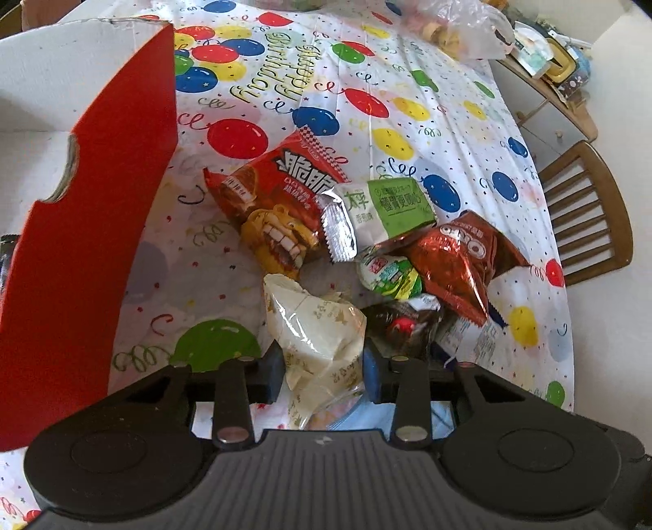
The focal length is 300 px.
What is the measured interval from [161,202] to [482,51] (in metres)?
0.571

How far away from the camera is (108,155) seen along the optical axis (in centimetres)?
10.6

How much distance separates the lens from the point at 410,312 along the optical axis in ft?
0.598

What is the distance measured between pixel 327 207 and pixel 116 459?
0.540 ft

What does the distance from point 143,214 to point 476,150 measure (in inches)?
14.46

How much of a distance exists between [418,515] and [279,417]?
0.143 meters

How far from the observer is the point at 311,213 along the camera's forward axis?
0.188 meters

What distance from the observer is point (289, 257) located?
0.555 feet

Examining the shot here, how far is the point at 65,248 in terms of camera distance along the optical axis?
88mm

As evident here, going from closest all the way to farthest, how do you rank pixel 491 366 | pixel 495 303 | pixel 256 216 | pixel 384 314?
1. pixel 256 216
2. pixel 384 314
3. pixel 491 366
4. pixel 495 303

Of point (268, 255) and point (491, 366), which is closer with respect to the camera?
point (268, 255)

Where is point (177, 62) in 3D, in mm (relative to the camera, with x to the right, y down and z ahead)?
(-149, -214, 232)

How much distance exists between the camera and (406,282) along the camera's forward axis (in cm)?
20.0

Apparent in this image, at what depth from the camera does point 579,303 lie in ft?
2.380

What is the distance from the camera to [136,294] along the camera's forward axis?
164 mm

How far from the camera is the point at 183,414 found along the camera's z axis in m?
0.071

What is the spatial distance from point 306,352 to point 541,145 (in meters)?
1.055

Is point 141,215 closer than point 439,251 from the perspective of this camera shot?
Yes

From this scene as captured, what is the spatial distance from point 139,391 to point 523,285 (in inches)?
13.31

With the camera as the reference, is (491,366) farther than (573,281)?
No

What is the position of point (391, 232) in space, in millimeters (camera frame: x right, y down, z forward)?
(44, -25, 191)

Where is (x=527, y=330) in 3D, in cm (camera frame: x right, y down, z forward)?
(21.1, 6.1, 26.0)

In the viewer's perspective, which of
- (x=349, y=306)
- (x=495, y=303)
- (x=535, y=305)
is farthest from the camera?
(x=535, y=305)
